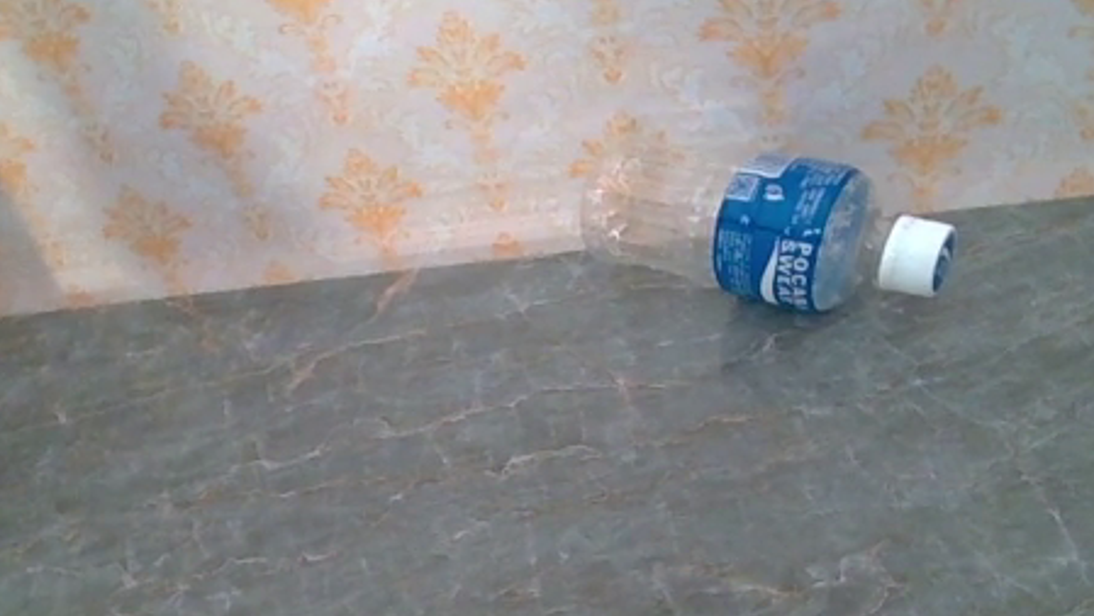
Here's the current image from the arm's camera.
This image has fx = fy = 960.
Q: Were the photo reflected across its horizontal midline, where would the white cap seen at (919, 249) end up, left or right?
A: right
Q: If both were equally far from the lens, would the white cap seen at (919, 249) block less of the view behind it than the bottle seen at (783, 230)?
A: yes
